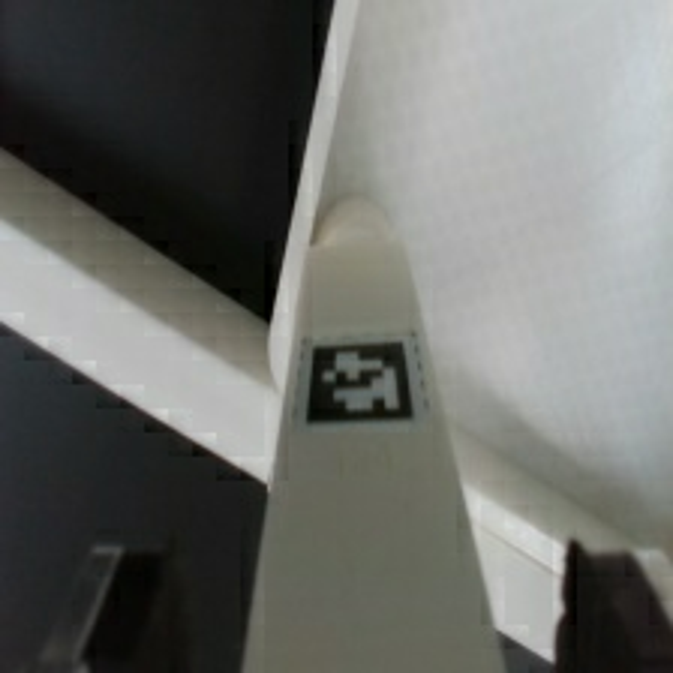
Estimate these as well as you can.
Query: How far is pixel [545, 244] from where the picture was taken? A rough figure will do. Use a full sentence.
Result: The estimated depth of pixel [545, 244] from the camera is 0.18 meters.
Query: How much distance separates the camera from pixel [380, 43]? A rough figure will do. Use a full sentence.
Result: The distance from the camera to pixel [380, 43] is 0.17 meters.
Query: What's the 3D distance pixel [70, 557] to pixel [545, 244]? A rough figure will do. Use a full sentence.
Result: A string stretched from pixel [70, 557] to pixel [545, 244] would measure 0.21 meters.
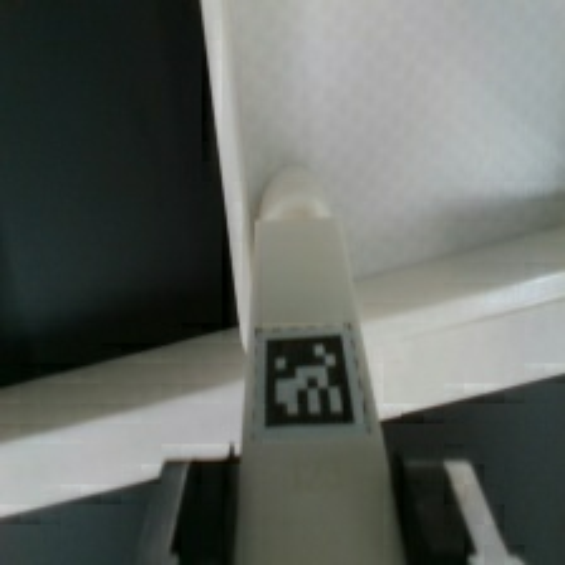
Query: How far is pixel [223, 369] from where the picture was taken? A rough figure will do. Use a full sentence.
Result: The estimated depth of pixel [223, 369] from the camera is 0.17 meters.
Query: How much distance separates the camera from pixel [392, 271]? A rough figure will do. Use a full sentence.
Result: The distance from the camera to pixel [392, 271] is 0.19 meters.
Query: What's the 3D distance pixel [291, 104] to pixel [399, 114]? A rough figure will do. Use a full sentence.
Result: A string stretched from pixel [291, 104] to pixel [399, 114] would measure 0.05 meters.
